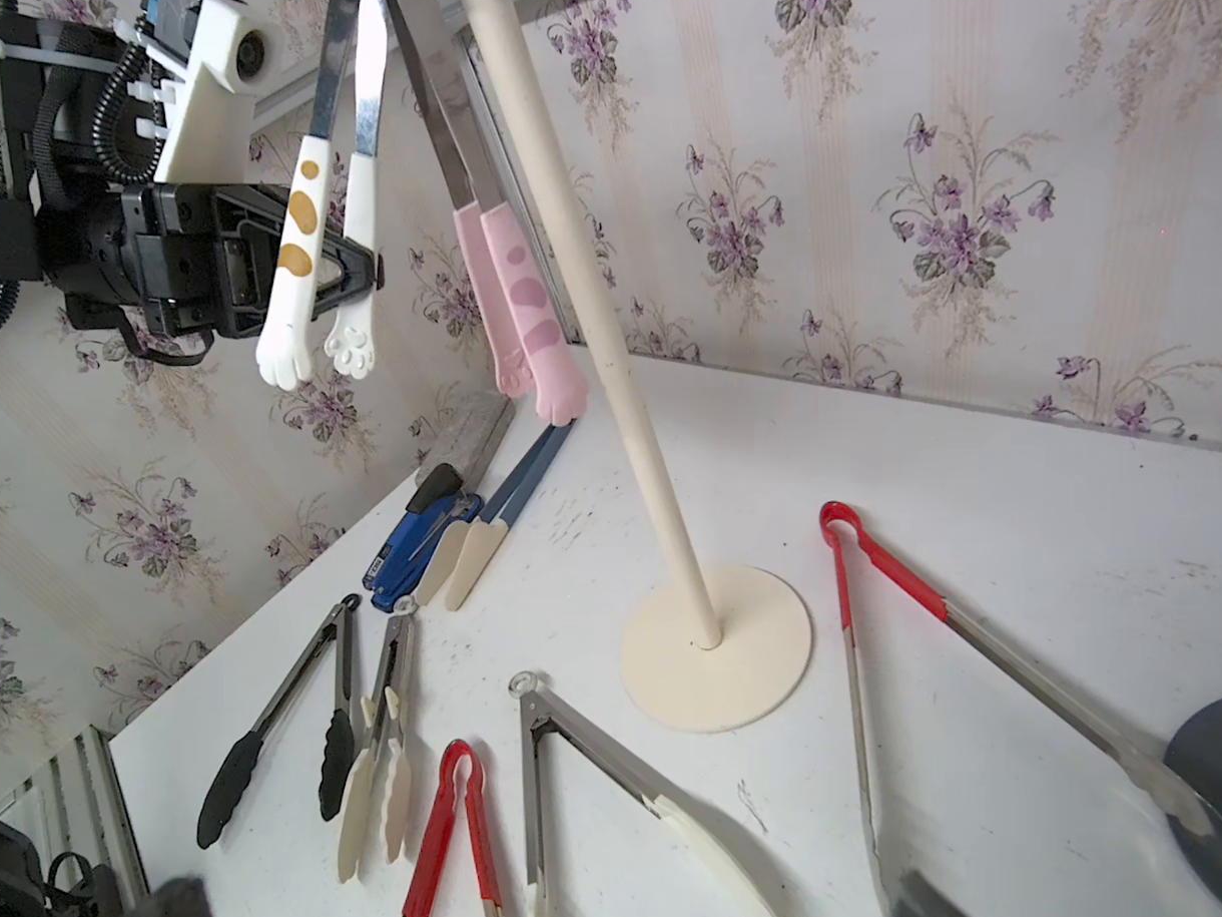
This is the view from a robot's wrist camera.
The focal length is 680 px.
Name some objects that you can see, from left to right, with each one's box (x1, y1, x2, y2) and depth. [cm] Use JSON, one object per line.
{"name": "black tongs", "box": [196, 593, 362, 849], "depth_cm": 57.1}
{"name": "metal tongs beige tips", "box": [338, 596, 417, 882], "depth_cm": 54.9}

